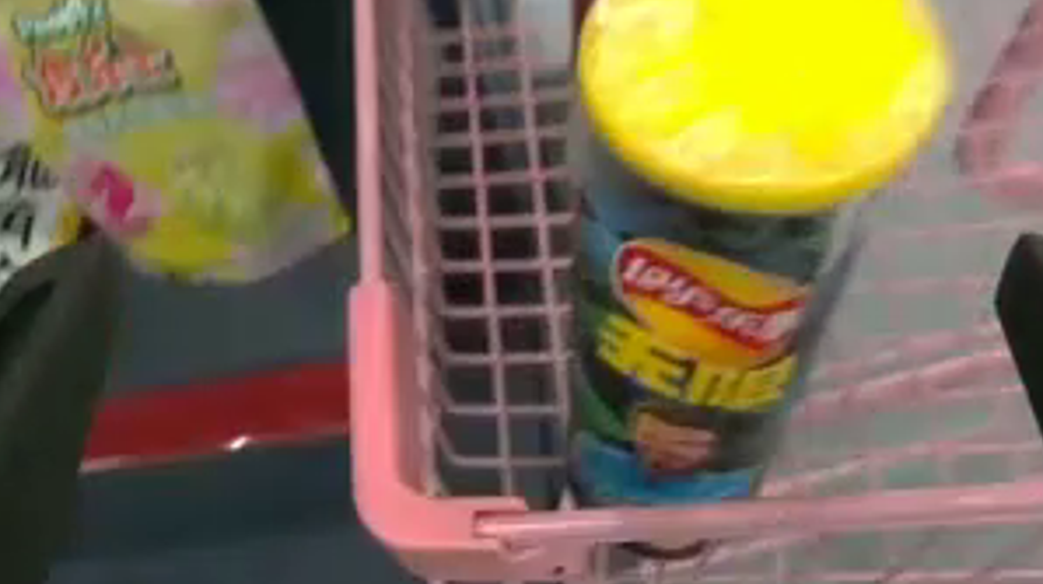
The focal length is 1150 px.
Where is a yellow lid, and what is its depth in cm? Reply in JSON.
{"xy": [761, 47], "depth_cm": 20.6}
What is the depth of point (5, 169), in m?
0.644
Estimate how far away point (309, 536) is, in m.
0.954
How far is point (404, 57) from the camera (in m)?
0.423
